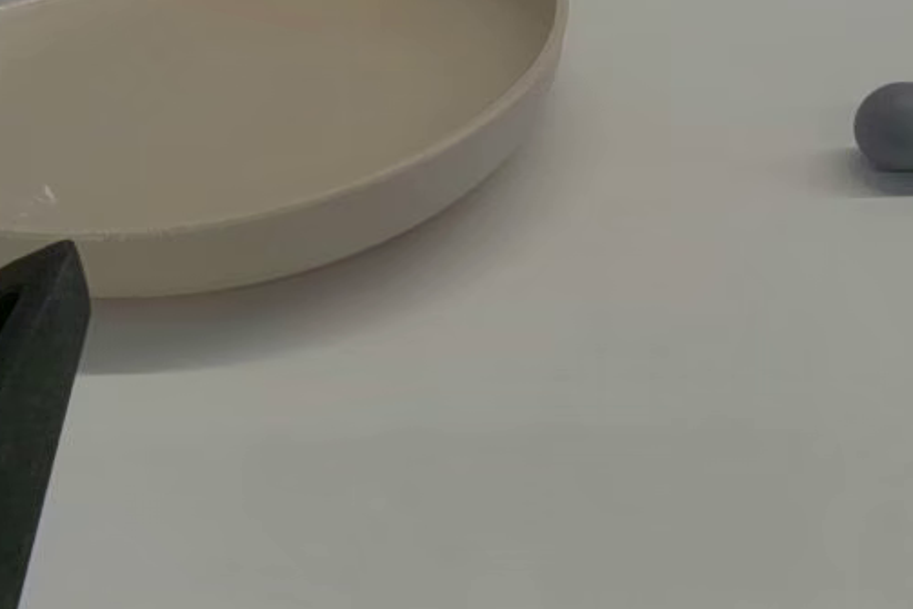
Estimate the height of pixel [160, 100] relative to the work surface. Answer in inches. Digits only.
0.0
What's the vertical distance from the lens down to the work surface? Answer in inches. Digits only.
7.2
